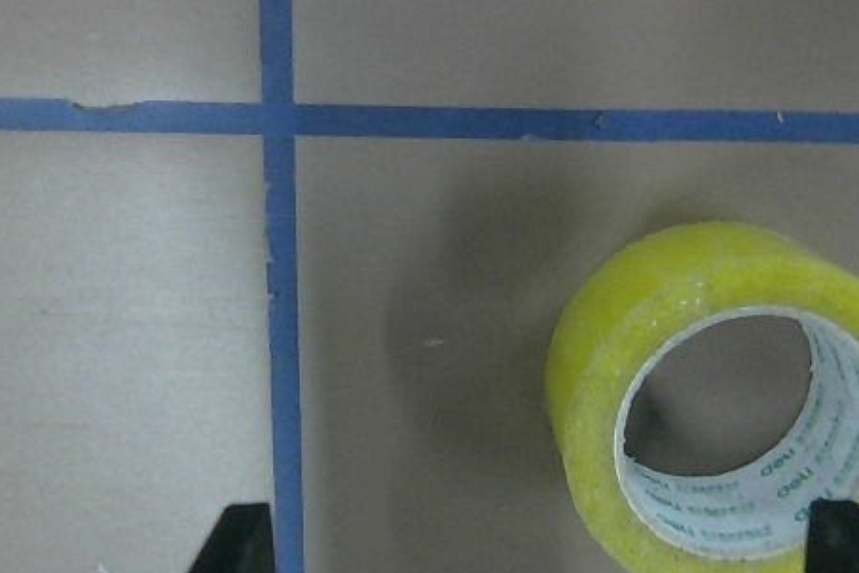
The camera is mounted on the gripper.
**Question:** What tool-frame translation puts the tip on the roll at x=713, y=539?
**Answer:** It's 6.2 cm right, 5.8 cm down and 11.3 cm forward.

